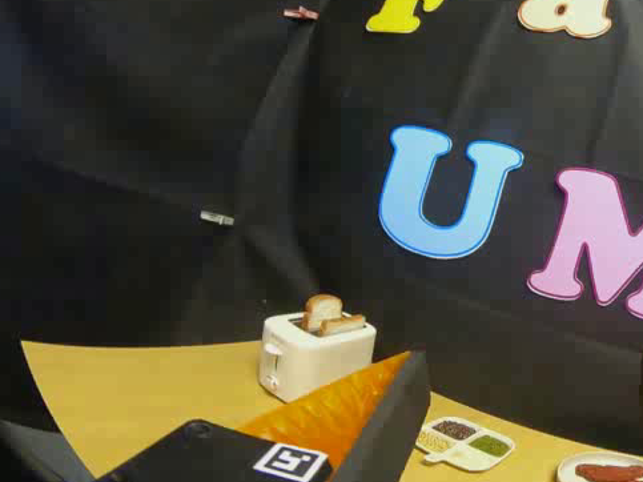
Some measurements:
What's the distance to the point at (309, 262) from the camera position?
116.6 centimetres
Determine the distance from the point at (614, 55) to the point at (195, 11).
111.3 centimetres
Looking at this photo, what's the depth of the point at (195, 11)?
105.6 centimetres
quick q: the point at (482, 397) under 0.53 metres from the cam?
no
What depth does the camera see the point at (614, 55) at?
67.8 centimetres
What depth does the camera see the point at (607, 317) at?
67.6 centimetres
